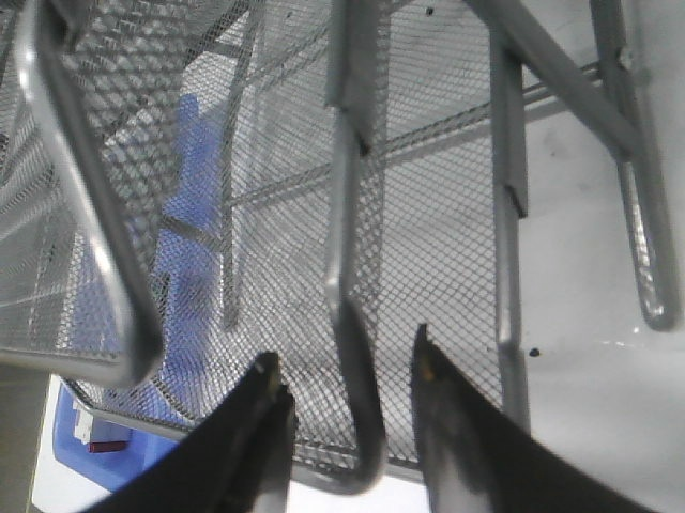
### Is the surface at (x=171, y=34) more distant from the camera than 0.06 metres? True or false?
True.

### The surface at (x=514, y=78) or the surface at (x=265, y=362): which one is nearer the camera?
The surface at (x=265, y=362).

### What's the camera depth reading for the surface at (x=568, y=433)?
0.193 metres.

